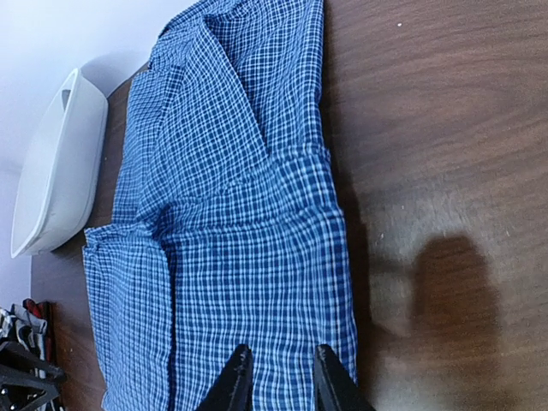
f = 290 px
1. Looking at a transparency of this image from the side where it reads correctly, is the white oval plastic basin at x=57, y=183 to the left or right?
left
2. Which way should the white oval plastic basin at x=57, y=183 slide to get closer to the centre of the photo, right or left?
right
